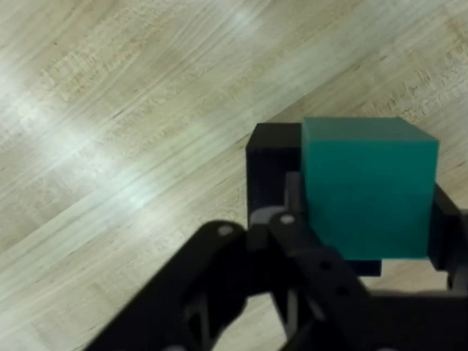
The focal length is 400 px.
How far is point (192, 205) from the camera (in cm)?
26.7
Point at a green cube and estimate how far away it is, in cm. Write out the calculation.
Location: (368, 155)
Endpoints: (304, 188), (433, 189)
Size in pixels = √((433 − 304)² + (189 − 188)²) = 129 px
True size ≈ 4.6 cm
Distance from the camera = focal length × true size ÷ size in pixels = 400 × 4.6 ÷ 129 = 14.3 cm
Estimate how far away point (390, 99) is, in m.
0.244
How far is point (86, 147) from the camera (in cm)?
26.0
